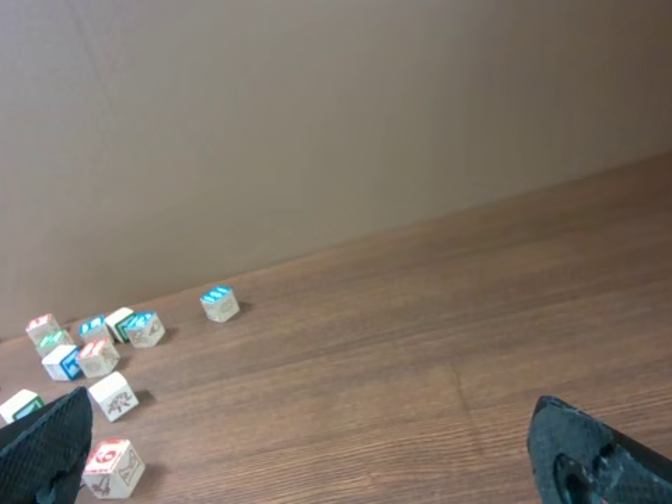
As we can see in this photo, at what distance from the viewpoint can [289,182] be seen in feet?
1.988

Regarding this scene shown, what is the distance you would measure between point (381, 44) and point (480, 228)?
0.849 feet

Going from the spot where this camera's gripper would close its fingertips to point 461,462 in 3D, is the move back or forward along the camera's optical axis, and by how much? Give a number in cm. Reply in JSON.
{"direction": "forward", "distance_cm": 20.3}

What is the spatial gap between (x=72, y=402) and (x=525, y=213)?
590 mm

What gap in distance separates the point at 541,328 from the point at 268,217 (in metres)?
0.369

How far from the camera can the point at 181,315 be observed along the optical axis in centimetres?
58.3

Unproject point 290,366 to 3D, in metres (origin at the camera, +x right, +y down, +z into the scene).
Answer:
(-0.044, 0.109, 0.432)

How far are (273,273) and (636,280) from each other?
0.410 metres

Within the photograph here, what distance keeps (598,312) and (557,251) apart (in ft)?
0.377

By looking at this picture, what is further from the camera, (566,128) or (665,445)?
(566,128)

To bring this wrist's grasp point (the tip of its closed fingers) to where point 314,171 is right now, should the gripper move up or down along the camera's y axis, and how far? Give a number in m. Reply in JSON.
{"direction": "up", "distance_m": 0.141}

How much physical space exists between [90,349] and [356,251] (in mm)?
348

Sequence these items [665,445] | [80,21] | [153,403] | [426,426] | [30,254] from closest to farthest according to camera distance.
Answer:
[665,445] → [426,426] → [153,403] → [80,21] → [30,254]

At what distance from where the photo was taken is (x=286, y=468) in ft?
1.072

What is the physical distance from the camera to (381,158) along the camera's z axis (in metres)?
0.605

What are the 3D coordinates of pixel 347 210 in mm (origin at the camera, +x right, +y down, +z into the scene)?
(16, -57, 630)

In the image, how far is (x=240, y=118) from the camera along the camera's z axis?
566 millimetres

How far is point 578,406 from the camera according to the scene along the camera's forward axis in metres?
0.316

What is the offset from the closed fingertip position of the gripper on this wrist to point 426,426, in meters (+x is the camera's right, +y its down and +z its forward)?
(0.070, 0.091, 0.236)

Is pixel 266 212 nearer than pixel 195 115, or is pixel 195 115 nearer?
pixel 195 115

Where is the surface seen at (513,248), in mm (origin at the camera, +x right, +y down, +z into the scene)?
(200, -4, 525)

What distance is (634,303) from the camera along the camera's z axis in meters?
0.395

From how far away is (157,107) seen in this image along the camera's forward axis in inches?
21.66

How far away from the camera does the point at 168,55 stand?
528 mm

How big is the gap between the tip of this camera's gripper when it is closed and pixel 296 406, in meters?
0.303

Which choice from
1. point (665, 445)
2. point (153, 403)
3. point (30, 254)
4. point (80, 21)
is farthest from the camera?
point (30, 254)

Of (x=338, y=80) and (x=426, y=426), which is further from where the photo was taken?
(x=338, y=80)
